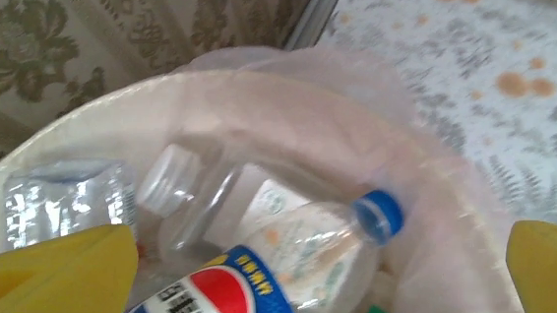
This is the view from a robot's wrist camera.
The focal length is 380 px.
Distance the end effector must still advance to draw level with the white-based bottle at x=300, y=274? No need to be exact. 4 inches
How far is it from the fingertips to the blue label? No need to be exact. 4 inches
Tell me the horizontal and vertical moves to align the end effector with the white-based bottle at x=300, y=274. No need to be exact. 0 inches to the left and 5 inches down
From where the fingers are now, what move reaches the bin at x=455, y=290? Give all three directions. No need to be exact. 3 inches to the right, 3 inches down and 2 inches forward
